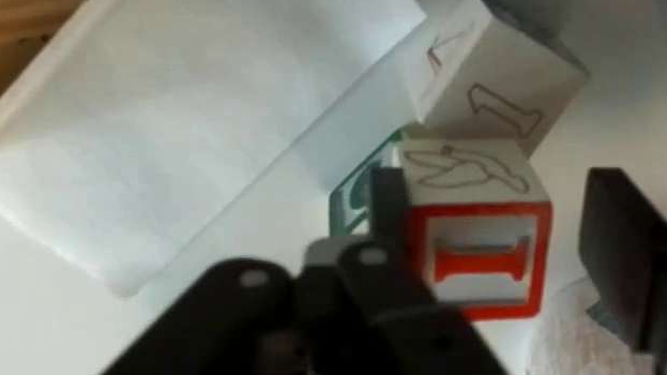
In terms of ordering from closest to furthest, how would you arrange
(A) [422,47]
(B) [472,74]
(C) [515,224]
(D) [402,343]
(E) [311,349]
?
(D) [402,343] < (E) [311,349] < (C) [515,224] < (B) [472,74] < (A) [422,47]

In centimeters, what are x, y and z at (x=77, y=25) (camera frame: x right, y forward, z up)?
(-4.5, 13.7, 2.8)

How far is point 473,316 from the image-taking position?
16.9 centimetres

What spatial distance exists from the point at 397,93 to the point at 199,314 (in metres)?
0.114

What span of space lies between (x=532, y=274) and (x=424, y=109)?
47 millimetres

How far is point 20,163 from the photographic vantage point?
0.705 feet

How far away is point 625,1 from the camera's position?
0.652 ft

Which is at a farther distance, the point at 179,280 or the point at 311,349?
the point at 179,280

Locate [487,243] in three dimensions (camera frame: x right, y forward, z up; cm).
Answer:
(3.1, 15.9, -1.1)

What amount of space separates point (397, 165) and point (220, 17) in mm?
63

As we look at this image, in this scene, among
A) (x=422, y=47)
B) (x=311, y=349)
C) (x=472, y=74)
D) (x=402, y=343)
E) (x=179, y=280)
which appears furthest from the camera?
(x=179, y=280)

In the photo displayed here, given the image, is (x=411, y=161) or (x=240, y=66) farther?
(x=240, y=66)

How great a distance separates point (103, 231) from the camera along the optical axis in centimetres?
22.6

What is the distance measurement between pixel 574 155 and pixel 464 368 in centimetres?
14.0

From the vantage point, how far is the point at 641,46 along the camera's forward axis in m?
0.205

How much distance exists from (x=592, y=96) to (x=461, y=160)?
0.204ft

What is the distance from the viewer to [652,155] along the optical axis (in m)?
0.220

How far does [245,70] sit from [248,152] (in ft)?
0.079

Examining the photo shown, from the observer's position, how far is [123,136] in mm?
212

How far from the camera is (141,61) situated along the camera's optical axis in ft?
0.663

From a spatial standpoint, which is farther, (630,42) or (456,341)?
(630,42)

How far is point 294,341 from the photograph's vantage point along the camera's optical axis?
0.384ft

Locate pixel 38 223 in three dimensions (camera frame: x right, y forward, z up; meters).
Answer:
(-0.083, 0.224, -0.010)
